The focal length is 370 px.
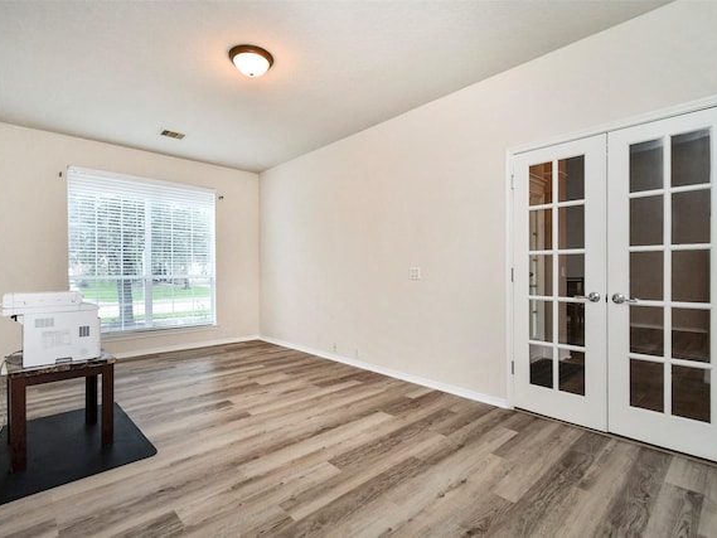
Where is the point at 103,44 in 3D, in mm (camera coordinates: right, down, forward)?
(-1923, -1692, 2727)

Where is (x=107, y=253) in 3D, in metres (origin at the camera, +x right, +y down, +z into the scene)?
(-3.34, -0.20, 4.82)

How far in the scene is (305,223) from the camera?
538 cm

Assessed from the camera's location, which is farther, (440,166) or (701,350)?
(440,166)

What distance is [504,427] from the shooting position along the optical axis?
110 inches

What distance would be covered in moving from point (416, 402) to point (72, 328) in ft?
8.81

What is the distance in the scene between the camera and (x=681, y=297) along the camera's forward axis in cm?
244

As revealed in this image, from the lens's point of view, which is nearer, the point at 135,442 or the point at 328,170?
the point at 135,442

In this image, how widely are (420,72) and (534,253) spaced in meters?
1.82

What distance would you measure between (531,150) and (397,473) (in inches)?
104

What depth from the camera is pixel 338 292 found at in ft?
15.9

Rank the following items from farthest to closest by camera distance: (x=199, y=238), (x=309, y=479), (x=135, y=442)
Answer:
(x=199, y=238) → (x=135, y=442) → (x=309, y=479)

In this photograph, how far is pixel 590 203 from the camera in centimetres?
277

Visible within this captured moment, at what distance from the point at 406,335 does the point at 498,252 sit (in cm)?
135

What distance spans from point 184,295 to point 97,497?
3977 mm

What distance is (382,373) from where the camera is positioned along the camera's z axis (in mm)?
4229

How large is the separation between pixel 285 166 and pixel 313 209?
105 cm

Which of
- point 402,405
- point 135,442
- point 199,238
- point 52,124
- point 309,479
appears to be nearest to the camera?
point 309,479

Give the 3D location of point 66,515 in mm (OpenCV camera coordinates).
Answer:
(-1424, 1201, 1754)

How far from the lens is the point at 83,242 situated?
465 cm

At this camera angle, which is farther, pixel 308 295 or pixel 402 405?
pixel 308 295

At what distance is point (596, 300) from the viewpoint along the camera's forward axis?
2.75 metres

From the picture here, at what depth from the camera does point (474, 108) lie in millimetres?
3416
